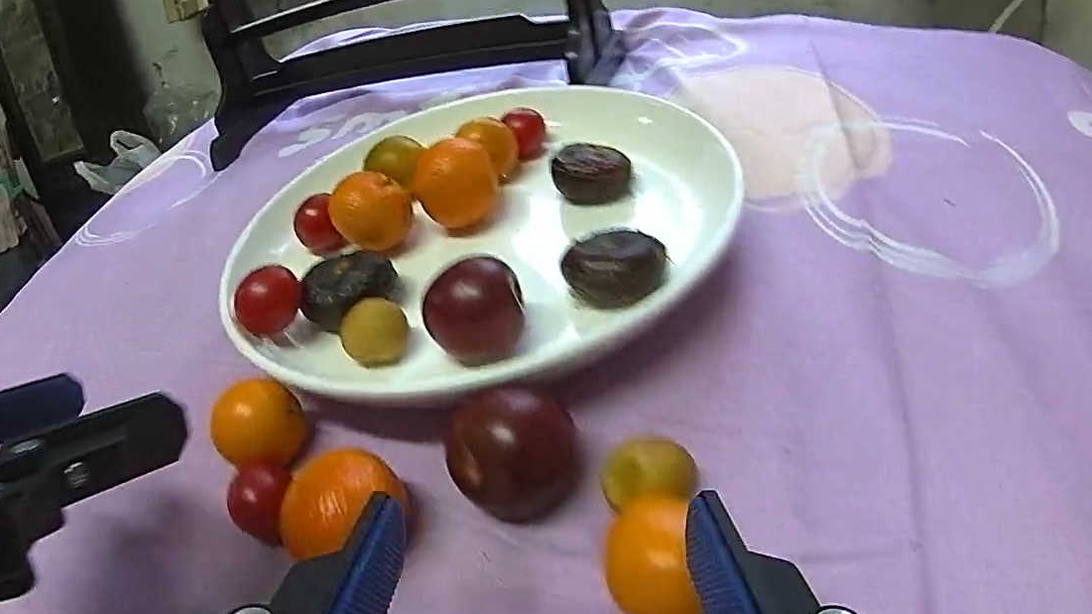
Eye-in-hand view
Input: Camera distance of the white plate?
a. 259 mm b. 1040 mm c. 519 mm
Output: a
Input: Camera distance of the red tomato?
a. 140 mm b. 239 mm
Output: b
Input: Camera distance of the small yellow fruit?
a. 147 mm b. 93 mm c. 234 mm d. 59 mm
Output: c
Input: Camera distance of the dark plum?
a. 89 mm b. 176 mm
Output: b
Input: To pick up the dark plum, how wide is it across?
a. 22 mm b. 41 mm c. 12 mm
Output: b
